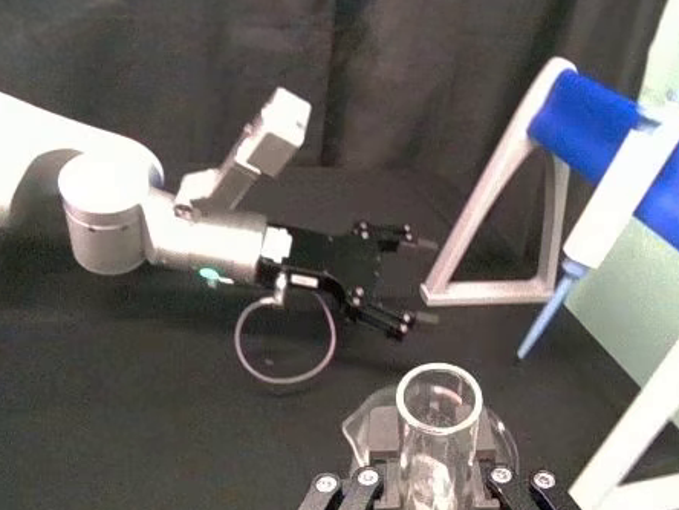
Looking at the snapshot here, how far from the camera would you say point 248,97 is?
0.847m

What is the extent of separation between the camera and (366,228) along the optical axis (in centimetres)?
52.2

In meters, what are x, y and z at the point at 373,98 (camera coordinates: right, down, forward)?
(0.053, -0.238, 0.911)

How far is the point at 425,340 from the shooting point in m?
0.606

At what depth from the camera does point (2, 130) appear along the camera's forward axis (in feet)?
1.484

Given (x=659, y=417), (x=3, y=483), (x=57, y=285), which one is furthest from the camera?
(x=57, y=285)

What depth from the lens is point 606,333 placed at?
1040 millimetres

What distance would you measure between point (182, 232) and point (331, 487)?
0.332 metres

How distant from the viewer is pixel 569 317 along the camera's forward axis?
0.677 metres

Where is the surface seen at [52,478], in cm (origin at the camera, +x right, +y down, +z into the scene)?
(-19.3, 15.1, 42.3)

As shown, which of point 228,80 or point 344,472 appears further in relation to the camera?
point 228,80

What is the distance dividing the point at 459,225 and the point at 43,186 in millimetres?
384

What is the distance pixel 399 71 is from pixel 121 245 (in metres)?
0.565

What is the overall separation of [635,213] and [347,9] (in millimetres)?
545

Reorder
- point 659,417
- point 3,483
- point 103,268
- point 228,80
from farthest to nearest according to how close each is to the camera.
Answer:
point 228,80 > point 103,268 > point 3,483 > point 659,417

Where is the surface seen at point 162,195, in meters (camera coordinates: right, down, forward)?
(-0.133, -0.045, 0.464)

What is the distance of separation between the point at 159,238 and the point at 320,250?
124mm

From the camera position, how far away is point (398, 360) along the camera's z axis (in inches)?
22.62

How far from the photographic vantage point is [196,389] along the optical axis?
507 millimetres

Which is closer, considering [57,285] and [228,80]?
[57,285]

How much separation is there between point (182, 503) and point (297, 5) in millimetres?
621

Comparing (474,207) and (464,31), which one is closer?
(474,207)

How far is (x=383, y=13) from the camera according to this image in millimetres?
842
